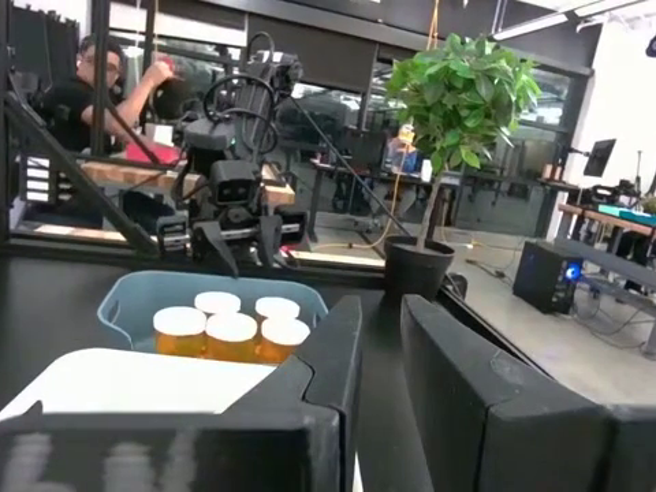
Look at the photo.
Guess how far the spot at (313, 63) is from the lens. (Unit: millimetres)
Somewhere near 4411 mm.
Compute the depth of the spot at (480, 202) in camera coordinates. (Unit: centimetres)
Roughly 510.0 cm.
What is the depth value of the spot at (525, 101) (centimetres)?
It's 60.6 cm away.
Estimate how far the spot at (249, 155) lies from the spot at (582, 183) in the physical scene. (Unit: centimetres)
Straight line: 441.5 cm.
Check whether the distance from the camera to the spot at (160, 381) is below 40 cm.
Yes.
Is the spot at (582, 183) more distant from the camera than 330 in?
No.
